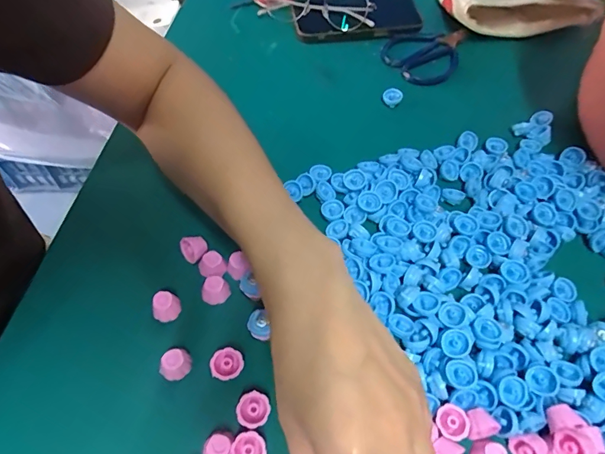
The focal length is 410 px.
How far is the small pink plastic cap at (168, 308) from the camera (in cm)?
29.5
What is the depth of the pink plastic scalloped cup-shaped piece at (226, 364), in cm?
27.4
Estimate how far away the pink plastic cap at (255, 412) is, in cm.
26.0
